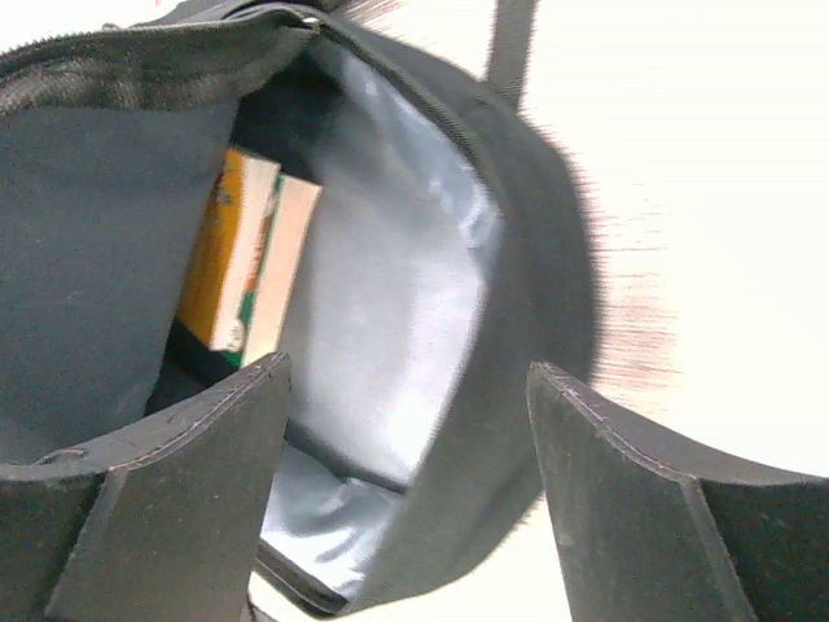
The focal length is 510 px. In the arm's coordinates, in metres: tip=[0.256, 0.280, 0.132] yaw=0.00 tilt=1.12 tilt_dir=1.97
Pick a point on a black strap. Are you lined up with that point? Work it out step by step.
Black strap: pixel (511, 68)
Going straight down, the gripper lands at: (464, 371)
Gap right in the picture ≈ -0.022 m, after correcting for the viewing angle (in raw pixels, the point is right of the landing spot)
Gap up in the picture ≈ 0.155 m
Picture right, in the arm's axes = (cos(yaw), sin(yaw)) = (cos(0.00), sin(0.00)) = (1.000, 0.000)
Picture up, in the arm's axes = (-sin(yaw), cos(yaw)) = (0.000, 1.000)
Move = gap right × picture right + gap up × picture up = -0.022 × (1.000, 0.000) + 0.155 × (0.000, 1.000) = (-0.022, 0.155) m
Goal = tip + move = (0.256, 0.280) + (-0.022, 0.155) = (0.234, 0.435) m
Distance to move = √((-0.022)² + 0.155²) = 0.157 m
Lined up (within 0.02 m)? 0.157 ≥ 0.02, so no
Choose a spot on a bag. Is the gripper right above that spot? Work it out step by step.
Bag: pixel (444, 277)
Going straight down, the gripper lands at: (464, 371)
Gap right in the picture ≈ -0.061 m
Gap up in the picture ≈ 0.048 m
Picture right, in the arm's axes = (cos(yaw), sin(yaw)) = (cos(0.00), sin(0.00)) = (1.000, 0.000)
Picture up, in the arm's axes = (-sin(yaw), cos(yaw)) = (0.000, 1.000)
Move = gap right × picture right + gap up × picture up = -0.061 × (1.000, 0.000) + 0.048 × (0.000, 1.000) = (-0.061, 0.048) m
Goal = tip + move = (0.256, 0.280) + (-0.061, 0.048) = (0.195, 0.328) m
Distance to move = √((-0.061)² + 0.048²) = 0.078 m
Lined up (within 0.02 m)? 0.078 ≥ 0.02, so no
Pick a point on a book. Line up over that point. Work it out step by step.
Book: pixel (223, 255)
Going straight down, the gripper lands at: (464, 371)
Gap right in the picture ≈ -0.195 m
Gap up in the picture ≈ 0.069 m
Picture right, in the arm's axes = (cos(yaw), sin(yaw)) = (cos(0.00), sin(0.00)) = (1.000, 0.000)
Picture up, in the arm's axes = (-sin(yaw), cos(yaw)) = (0.000, 1.000)
Move = gap right × picture right + gap up × picture up = -0.195 × (1.000, 0.000) + 0.069 × (0.000, 1.000) = (-0.195, 0.069) m
Goal = tip + move = (0.256, 0.280) + (-0.195, 0.069) = (0.061, 0.349) m
Distance to move = √((-0.195)² + 0.069²) = 0.207 m
Lined up already (within 0.02 m)? 0.207 ≥ 0.02, so no
